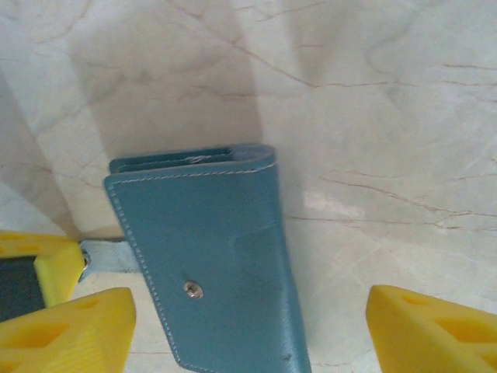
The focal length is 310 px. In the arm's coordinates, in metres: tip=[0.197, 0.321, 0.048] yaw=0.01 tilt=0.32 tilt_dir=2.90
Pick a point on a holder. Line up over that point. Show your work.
Holder: pixel (210, 256)
Where the gripper would land: (264, 268)
Gap right in the image ~ -0.021 m
Gap up in the image ~ 0.000 m
Image right, in the arm's axes = (cos(yaw), sin(yaw)) = (cos(0.01), sin(0.01)) = (1.000, 0.010)
Image up, in the arm's axes = (-sin(yaw), cos(yaw)) = (-0.010, 1.000)
Move = gap right * image right + gap up * image up = -0.021 * (1.000, 0.010) + 0.000 * (-0.010, 1.000) = (-0.021, 0.000) m
New position = tip + move = (0.197, 0.321) + (-0.021, 0.000) = (0.176, 0.321) m
Length of the move = sqrt((-0.021)**2 + 0.000**2) = 0.021 m
Lined up before the move (within 0.02 m)? 0.021 >= 0.02, so no
